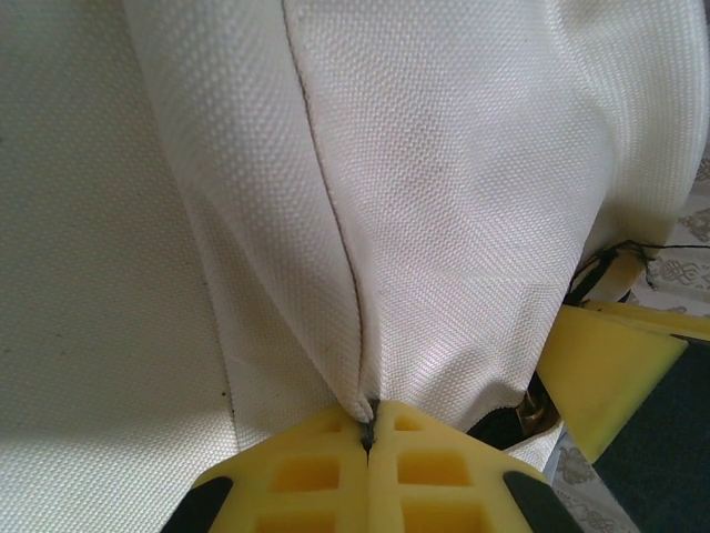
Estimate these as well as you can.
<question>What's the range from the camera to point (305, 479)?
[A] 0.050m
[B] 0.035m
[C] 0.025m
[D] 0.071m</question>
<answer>[D] 0.071m</answer>
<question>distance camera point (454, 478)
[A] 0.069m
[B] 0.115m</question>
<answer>[A] 0.069m</answer>
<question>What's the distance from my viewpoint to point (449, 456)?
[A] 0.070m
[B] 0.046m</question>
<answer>[A] 0.070m</answer>
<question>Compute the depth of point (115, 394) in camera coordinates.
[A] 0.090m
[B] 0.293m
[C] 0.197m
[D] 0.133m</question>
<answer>[A] 0.090m</answer>
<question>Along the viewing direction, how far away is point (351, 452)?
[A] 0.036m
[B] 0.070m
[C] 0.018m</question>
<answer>[B] 0.070m</answer>
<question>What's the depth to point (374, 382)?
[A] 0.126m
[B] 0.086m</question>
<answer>[B] 0.086m</answer>
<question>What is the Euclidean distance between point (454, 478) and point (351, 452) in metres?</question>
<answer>0.017m</answer>
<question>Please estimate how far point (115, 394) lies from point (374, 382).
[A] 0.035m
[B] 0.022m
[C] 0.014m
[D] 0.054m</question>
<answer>[D] 0.054m</answer>
